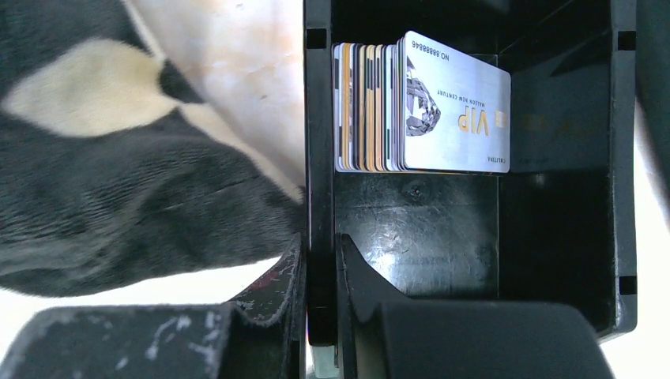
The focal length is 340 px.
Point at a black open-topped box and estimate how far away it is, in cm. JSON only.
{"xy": [522, 234], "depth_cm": 17.0}
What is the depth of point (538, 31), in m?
0.156
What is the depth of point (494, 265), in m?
0.185
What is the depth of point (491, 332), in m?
0.032
